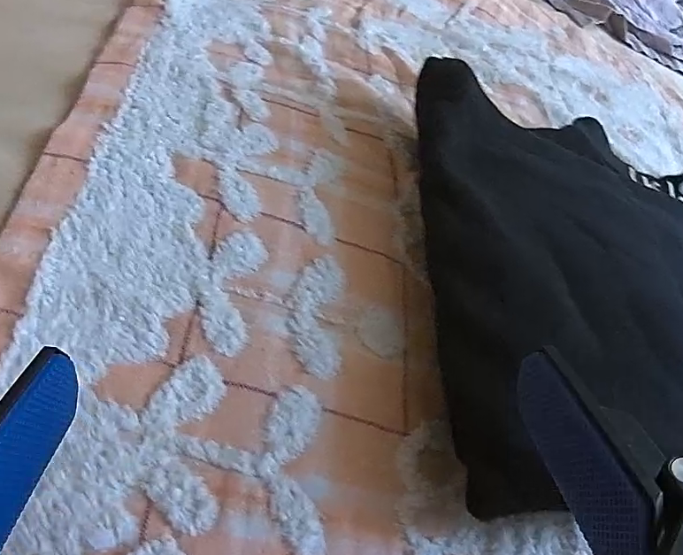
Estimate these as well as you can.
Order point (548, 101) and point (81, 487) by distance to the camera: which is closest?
Point (81, 487).
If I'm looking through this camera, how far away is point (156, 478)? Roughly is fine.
14 centimeters.
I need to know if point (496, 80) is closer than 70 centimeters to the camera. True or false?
True.
